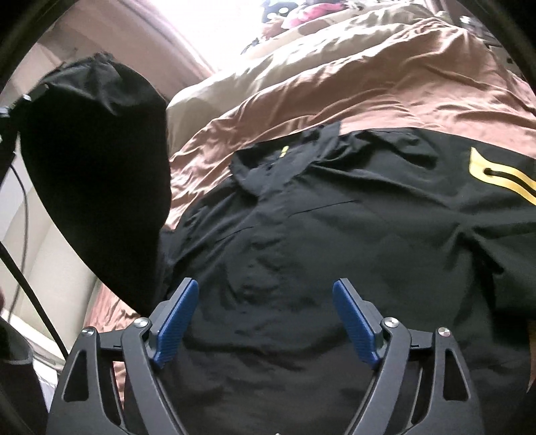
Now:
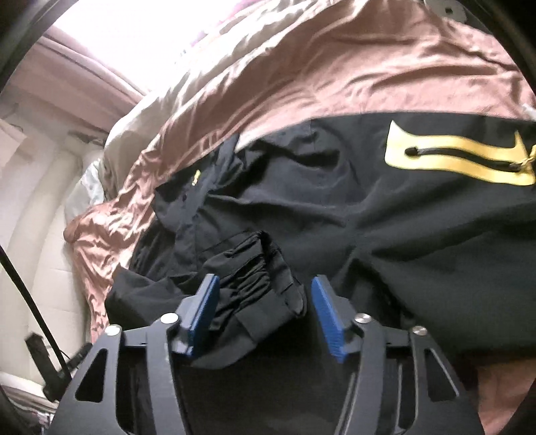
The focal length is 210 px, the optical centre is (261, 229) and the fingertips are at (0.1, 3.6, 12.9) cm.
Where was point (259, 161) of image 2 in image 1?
[366, 148]
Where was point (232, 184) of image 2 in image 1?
[341, 161]
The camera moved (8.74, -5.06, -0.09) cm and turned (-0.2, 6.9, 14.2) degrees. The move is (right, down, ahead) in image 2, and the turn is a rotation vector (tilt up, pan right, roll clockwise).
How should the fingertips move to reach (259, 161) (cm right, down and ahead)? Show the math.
Match in image 1: (366, 148)
Lens distortion: too large to triangulate
Estimated depth ≈ 29.0 cm
Right of the camera ≈ -0.3 cm
Down from the camera ≈ -9.8 cm
Offset = (right, down, depth) - fingertips = (-0.3, -9.8, 29.0) - (0.1, 3.6, 12.9) = (-0.4, -13.4, 16.1) cm
Would closing now pinch that exact spot? no
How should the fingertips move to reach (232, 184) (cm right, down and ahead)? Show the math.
Match in image 1: (341, 161)
Lens distortion: too large to triangulate
Estimated depth ≈ 29.1 cm
Right of the camera = (x - centre x) × depth / focal length = (232 - 261) × 29.1 / 210 = -4.0 cm
Down from the camera = (y - centre y) × depth / focal length = (184 - 229) × 29.1 / 210 = -6.2 cm
Offset = (right, down, depth) - fingertips = (-4.0, -6.2, 29.1) - (0.1, 3.6, 12.9) = (-4.1, -9.8, 16.2) cm
Would closing now pinch that exact spot? no
